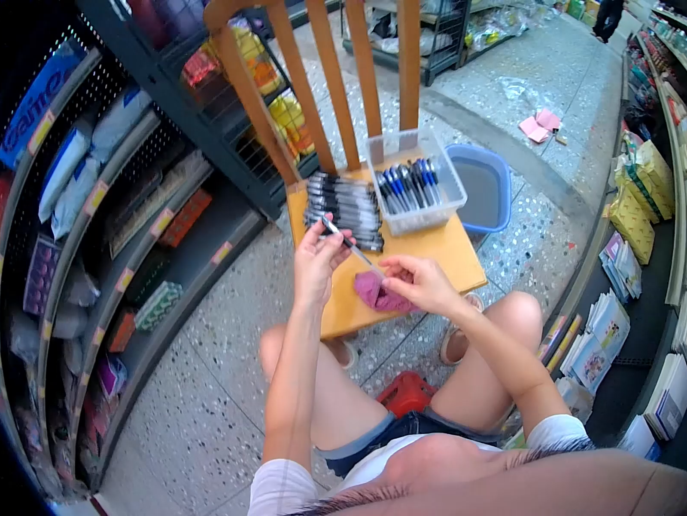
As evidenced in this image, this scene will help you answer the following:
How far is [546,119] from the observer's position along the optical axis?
3.141 feet

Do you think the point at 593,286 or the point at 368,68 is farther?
the point at 593,286

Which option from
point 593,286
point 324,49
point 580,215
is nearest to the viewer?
point 324,49

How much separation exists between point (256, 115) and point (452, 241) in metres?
0.480

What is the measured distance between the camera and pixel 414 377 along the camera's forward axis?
761 millimetres

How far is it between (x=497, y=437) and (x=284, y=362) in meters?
0.490

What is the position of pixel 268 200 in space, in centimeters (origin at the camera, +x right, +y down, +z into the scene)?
(-28.2, -21.3, 93.5)

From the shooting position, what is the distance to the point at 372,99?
43.9 centimetres

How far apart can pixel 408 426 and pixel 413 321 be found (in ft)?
1.411

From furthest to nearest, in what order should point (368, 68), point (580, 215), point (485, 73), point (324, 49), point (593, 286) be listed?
point (485, 73) → point (580, 215) → point (593, 286) → point (368, 68) → point (324, 49)

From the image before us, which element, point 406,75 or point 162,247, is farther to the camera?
point 162,247

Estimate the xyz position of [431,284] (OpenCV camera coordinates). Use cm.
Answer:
(12.3, 3.7, 35.3)

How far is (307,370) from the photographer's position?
0.373 metres

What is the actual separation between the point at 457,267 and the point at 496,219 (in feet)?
1.576

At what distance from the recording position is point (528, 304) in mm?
380

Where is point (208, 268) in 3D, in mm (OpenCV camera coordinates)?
(-507, 37, 892)

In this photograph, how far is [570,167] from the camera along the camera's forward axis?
2.874 feet

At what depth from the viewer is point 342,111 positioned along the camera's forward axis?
45.0 centimetres

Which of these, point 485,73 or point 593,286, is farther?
point 485,73

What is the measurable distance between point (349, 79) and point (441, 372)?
870mm

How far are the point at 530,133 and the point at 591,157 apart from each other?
418 mm

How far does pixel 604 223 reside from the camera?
65.1cm

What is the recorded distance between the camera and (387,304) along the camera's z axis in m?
0.461
